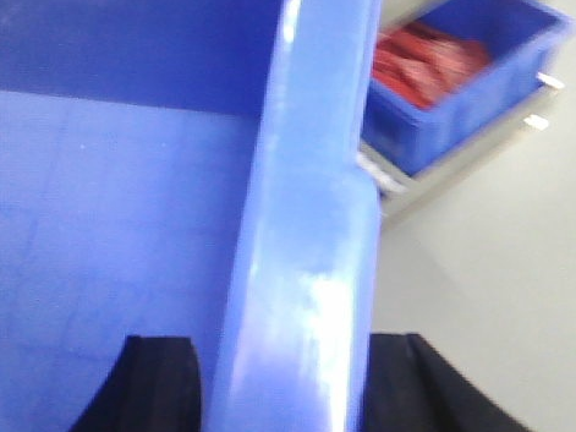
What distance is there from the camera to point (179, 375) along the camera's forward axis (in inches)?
3.90

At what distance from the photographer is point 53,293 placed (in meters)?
0.262

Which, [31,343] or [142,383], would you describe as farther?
[31,343]

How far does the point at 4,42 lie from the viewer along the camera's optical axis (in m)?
0.278

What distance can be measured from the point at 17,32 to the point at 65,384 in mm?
157

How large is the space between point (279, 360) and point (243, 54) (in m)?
0.191

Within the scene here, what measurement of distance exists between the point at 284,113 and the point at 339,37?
2.8cm

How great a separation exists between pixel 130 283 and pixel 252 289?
0.173 meters

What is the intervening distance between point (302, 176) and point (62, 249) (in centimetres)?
19.0

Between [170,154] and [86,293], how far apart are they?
3.15 inches

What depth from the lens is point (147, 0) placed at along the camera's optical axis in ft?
0.773

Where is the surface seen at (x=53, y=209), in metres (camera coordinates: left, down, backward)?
(0.110, -0.003, -0.279)

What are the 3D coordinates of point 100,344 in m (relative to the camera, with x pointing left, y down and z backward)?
(0.079, 0.054, -0.254)

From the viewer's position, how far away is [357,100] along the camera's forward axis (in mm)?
130

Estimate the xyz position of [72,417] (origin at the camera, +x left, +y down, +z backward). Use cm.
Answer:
(9.3, 8.7, -26.0)

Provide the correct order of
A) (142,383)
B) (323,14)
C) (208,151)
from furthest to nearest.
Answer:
(208,151) → (323,14) → (142,383)

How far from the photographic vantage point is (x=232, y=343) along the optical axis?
103 millimetres

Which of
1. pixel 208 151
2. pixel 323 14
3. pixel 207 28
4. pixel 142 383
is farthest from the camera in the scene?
pixel 208 151

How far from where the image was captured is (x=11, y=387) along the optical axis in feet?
0.839

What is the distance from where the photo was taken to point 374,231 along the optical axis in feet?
0.365

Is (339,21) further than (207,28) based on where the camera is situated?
No

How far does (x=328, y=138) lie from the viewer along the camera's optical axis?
0.118m

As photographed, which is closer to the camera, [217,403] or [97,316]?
[217,403]
